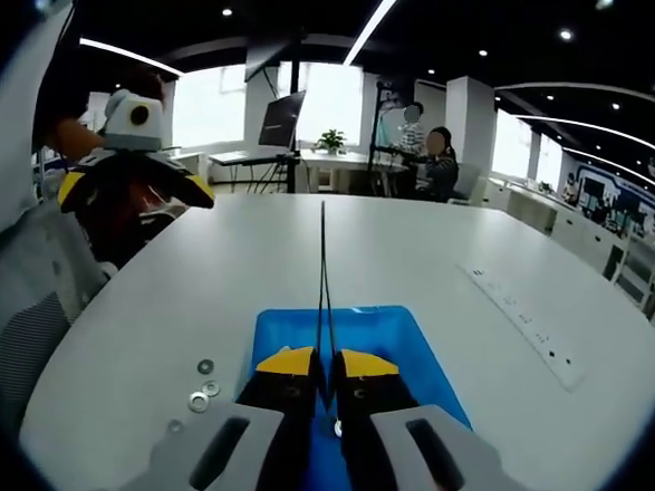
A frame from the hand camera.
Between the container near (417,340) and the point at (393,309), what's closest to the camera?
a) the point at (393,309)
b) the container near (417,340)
b
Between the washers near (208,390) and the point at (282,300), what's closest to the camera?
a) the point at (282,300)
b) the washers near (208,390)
b
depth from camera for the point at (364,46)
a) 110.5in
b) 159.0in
a
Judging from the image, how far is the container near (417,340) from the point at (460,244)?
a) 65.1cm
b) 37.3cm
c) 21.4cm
b
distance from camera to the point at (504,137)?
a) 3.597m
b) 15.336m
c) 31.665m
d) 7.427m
a
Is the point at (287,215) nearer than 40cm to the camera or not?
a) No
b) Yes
a
